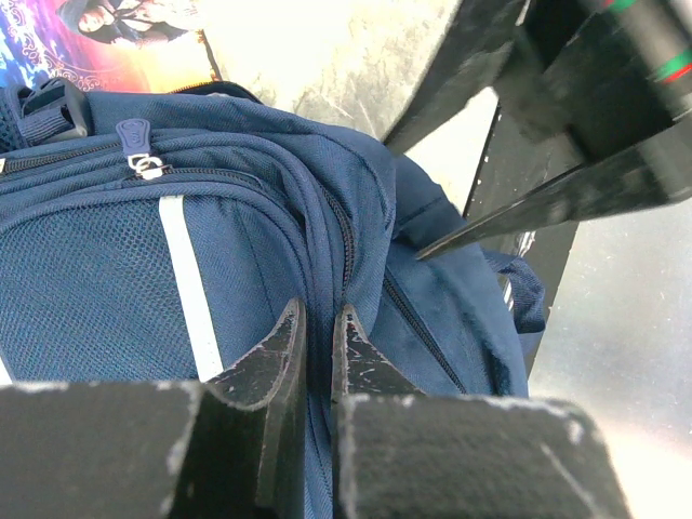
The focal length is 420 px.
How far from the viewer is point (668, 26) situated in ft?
0.382

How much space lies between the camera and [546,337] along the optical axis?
1.344 ft

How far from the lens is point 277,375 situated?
3.26 inches

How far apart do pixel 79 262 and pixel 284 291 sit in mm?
73

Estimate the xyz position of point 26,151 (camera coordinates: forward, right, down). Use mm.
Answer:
(168, -128, -44)

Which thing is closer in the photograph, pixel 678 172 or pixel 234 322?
pixel 678 172

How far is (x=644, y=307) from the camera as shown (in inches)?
17.13

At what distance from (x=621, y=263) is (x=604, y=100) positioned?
33.9 cm

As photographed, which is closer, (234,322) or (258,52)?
(234,322)

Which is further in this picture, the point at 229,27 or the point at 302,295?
the point at 229,27

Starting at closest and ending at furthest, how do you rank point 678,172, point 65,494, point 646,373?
point 65,494 → point 678,172 → point 646,373

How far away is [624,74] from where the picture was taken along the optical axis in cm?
13.0

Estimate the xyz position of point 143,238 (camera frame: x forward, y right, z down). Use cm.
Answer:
(15.1, -7.2, -0.9)

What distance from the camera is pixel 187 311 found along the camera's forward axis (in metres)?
0.150

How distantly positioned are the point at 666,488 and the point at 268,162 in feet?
1.919

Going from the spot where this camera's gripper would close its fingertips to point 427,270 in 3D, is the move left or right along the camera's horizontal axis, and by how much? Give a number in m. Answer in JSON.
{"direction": "right", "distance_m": 0.050}

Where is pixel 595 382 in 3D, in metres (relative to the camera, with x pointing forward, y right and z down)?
(0.432, 0.259, 0.124)

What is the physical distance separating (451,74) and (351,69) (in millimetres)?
191

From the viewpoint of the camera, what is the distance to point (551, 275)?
400mm

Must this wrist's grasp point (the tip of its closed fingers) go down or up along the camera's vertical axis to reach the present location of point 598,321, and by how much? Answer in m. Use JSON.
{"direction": "down", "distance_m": 0.042}

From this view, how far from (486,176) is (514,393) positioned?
0.218m

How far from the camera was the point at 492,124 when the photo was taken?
37.0cm

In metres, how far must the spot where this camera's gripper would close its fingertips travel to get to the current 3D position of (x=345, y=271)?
0.016

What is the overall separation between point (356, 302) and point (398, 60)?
0.869 feet

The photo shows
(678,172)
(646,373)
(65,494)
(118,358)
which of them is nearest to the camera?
(65,494)

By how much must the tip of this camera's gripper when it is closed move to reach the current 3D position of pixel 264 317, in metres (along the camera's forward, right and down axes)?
(0.007, -0.024, 0.003)

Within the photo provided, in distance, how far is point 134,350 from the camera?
150 millimetres
